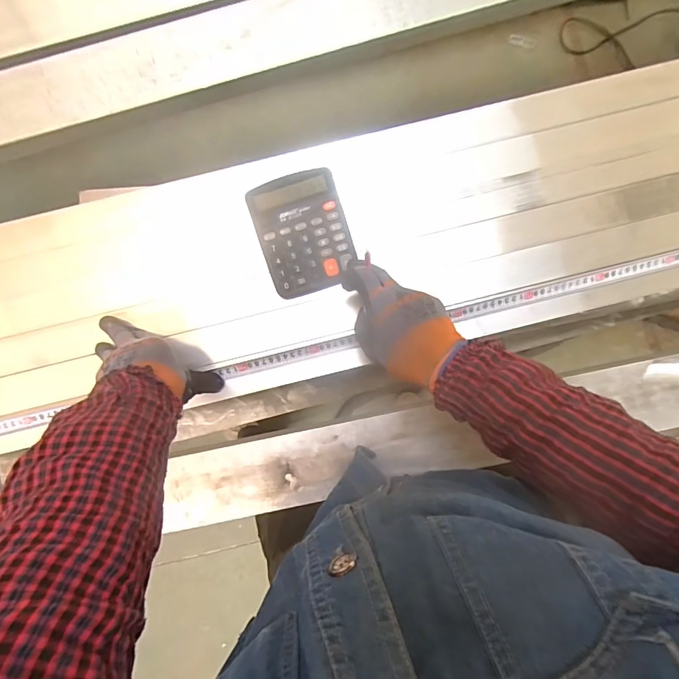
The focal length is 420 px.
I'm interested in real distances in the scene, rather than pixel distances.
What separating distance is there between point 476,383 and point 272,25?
1.778 feet

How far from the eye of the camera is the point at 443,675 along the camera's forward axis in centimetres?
19.1

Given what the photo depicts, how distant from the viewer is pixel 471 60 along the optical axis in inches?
54.10

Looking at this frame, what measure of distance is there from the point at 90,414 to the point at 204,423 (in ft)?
1.609

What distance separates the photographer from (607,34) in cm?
133.8

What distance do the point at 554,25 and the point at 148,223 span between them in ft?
4.554

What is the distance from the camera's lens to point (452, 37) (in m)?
1.325

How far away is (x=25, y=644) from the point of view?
0.220 meters

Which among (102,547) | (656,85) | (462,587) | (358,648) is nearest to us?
(358,648)

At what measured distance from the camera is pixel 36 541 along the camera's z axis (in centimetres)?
27.0

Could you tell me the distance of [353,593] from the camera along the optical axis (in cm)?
22.1

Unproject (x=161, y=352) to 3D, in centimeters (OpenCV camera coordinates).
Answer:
(-20.7, 1.5, 49.3)

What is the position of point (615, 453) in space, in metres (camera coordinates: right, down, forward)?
(0.224, 0.092, 0.344)

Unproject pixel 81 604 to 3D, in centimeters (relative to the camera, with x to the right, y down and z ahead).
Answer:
(-15.2, 15.6, 24.9)

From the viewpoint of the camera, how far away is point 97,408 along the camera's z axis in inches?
15.20

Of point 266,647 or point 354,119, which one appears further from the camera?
point 354,119

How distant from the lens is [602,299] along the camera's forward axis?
58.9 centimetres

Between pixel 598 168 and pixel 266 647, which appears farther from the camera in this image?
pixel 598 168

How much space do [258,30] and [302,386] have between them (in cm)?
58.7

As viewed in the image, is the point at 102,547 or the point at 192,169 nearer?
the point at 102,547

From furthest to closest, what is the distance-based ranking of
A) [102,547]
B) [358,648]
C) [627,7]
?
[627,7]
[102,547]
[358,648]

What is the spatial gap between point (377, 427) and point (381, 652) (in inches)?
15.67

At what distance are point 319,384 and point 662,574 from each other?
69.0cm
